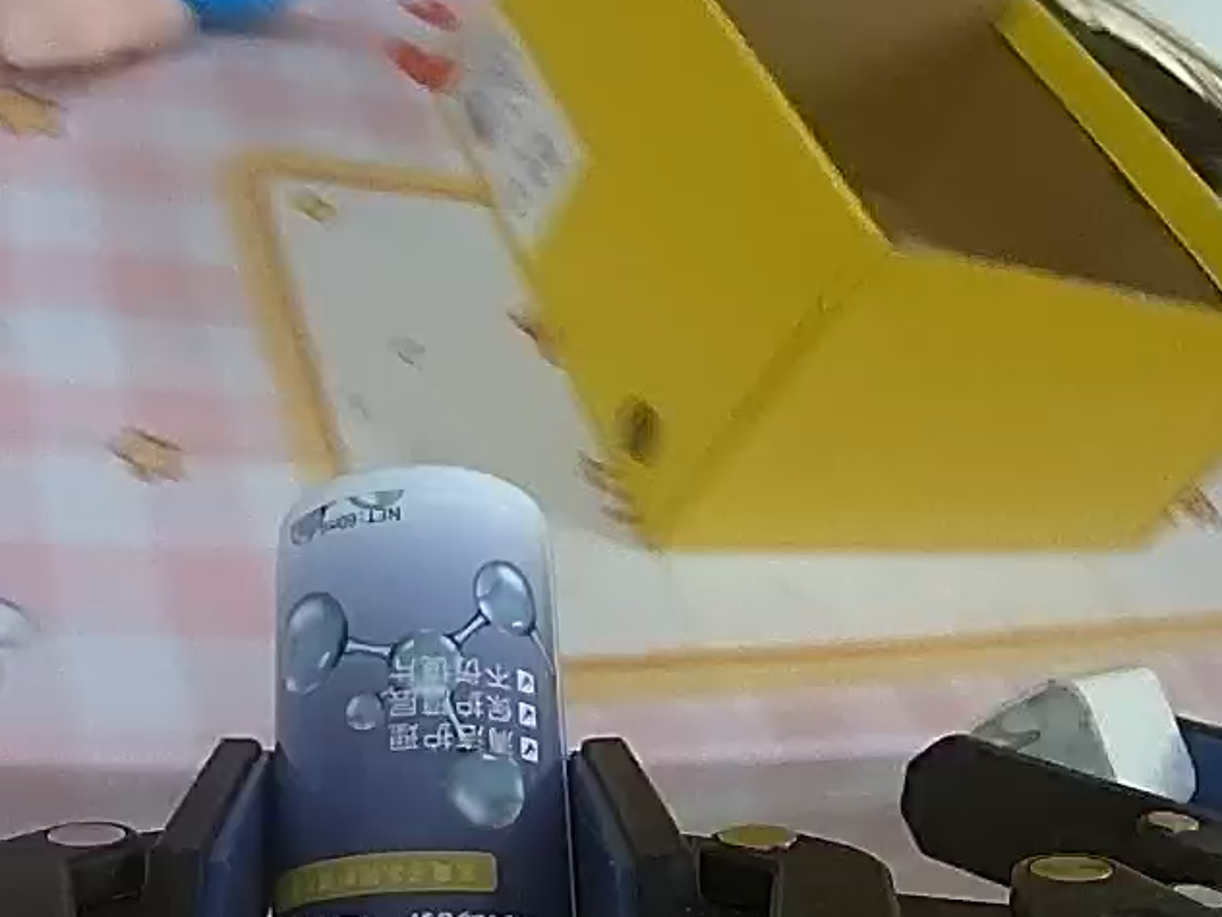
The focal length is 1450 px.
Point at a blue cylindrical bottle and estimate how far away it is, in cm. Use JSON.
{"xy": [424, 794], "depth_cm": 12.9}
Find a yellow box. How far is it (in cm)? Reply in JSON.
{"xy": [894, 327], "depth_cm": 35.0}
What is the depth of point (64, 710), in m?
0.294
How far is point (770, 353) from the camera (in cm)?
35.7
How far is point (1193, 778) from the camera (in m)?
0.208
